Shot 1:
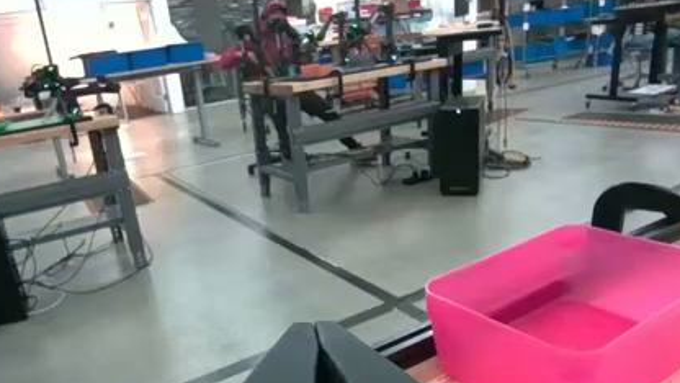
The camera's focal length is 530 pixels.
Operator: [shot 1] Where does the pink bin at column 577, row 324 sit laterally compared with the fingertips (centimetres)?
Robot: 23.9 cm right
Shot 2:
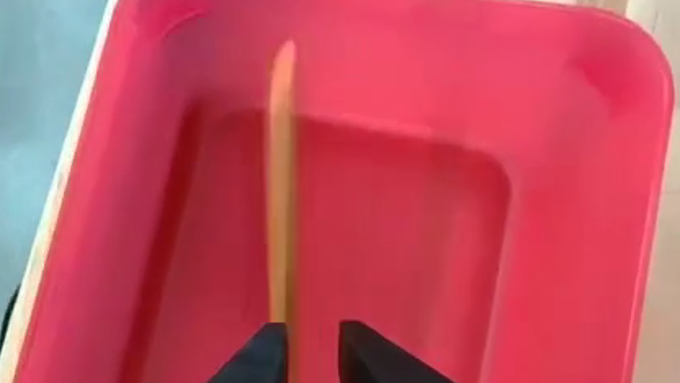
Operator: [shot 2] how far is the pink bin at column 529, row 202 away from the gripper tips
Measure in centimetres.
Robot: about 9.0 cm
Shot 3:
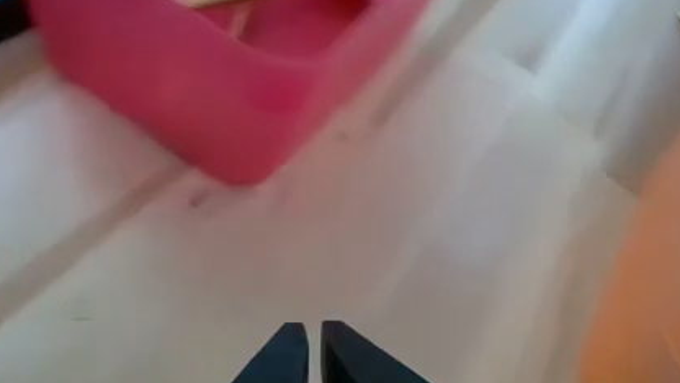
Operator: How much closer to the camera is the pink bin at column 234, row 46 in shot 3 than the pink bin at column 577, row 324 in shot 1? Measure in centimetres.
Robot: 28.3 cm
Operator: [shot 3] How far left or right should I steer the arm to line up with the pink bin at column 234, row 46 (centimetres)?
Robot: 2.0 cm left
